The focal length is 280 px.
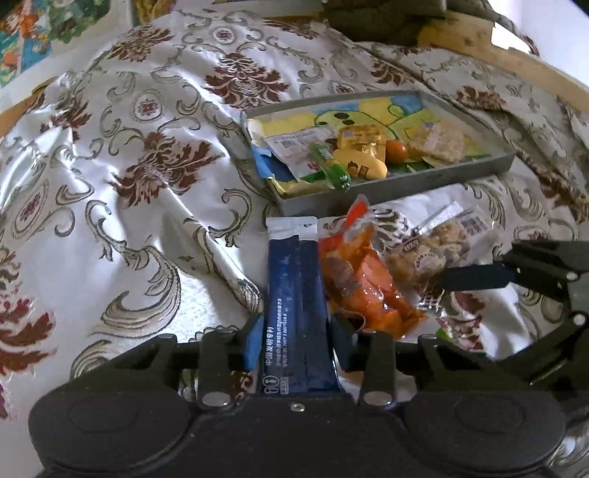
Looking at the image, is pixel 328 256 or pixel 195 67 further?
pixel 195 67

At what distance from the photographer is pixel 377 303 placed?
172 millimetres

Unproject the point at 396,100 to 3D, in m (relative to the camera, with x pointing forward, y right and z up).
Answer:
(0.444, 0.187, 0.294)

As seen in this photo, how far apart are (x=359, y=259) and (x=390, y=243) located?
0.179ft

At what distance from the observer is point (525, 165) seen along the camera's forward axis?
325 mm

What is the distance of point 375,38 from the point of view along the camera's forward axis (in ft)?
2.051

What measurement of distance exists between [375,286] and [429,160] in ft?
0.742

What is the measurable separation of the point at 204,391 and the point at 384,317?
135mm

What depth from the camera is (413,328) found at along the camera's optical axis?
0.178 m

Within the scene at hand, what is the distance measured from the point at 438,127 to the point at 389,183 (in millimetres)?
195

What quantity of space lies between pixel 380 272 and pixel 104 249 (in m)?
0.226

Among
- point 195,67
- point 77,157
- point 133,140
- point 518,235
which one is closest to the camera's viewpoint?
point 518,235

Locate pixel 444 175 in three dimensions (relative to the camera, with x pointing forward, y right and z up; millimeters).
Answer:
(268, 164, 87)

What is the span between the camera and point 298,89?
481 mm

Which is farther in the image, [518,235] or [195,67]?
[195,67]

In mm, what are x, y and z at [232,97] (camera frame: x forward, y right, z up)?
(427, -117, 280)

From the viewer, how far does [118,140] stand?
34.6 cm

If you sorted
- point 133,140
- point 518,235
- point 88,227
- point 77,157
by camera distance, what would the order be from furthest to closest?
1. point 133,140
2. point 77,157
3. point 518,235
4. point 88,227

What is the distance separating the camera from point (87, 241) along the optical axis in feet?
0.611

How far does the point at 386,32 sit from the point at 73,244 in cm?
90.0

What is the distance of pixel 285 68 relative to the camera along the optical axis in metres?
0.486

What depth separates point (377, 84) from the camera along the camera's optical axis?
53.5 cm
